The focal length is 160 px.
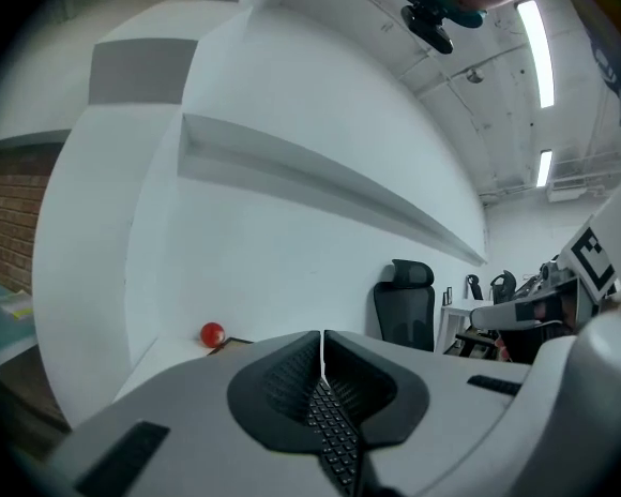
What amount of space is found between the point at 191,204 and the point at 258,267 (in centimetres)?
35.3

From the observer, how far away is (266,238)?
647 millimetres

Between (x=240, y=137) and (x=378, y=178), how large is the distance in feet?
2.159

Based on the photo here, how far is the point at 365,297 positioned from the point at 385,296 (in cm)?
12.8

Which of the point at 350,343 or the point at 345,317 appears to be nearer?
the point at 350,343

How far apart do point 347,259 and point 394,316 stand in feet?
1.497

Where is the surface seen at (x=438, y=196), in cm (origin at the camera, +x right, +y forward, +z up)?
(112.9, 116.4, 47.6)

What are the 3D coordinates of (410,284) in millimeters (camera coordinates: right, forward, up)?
(642, 915, -230)

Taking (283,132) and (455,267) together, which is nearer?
(283,132)

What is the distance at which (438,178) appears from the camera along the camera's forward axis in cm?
122.4

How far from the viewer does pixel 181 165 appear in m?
0.504

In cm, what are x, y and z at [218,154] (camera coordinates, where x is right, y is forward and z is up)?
(-37.9, 57.3, 38.4)

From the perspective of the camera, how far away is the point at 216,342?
0.467 meters

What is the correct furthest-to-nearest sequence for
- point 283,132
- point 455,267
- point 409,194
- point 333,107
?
point 455,267, point 409,194, point 333,107, point 283,132

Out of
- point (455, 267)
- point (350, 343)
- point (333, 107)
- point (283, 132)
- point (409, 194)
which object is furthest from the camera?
point (455, 267)

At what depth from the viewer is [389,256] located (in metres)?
0.990

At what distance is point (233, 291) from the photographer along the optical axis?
575 millimetres

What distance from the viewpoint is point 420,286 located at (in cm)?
94.0

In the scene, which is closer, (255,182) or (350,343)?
(350,343)

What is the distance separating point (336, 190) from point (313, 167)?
7.61 inches

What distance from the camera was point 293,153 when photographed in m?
0.608

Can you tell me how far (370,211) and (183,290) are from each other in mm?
1008

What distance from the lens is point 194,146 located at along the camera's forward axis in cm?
52.5
